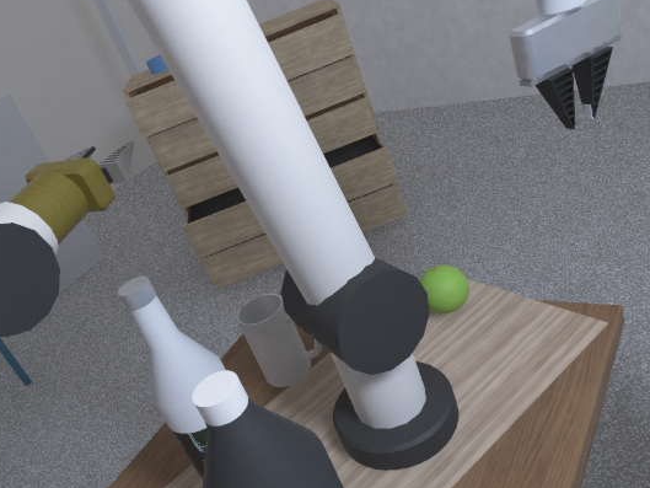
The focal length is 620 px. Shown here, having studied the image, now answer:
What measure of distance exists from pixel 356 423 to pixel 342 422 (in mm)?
19

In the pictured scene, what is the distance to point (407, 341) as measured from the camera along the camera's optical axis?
613mm

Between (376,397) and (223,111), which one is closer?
(223,111)

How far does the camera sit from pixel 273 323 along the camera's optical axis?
796 millimetres

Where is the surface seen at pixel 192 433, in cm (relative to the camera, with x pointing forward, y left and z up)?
(59.0, 12.8, -18.3)

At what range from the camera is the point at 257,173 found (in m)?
0.515

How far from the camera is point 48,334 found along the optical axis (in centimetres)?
259.8

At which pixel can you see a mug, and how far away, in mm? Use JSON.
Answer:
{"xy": [275, 341], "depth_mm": 806}

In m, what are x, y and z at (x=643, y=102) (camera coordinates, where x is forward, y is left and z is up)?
(2.595, -1.308, 0.582)

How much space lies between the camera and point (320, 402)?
0.792 m

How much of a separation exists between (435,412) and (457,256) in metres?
1.455

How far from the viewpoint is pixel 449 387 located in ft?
2.278

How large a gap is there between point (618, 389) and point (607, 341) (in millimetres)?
796

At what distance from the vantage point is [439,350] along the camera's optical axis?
802 millimetres

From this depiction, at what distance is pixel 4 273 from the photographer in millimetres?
526

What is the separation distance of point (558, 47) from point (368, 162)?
1.590 metres
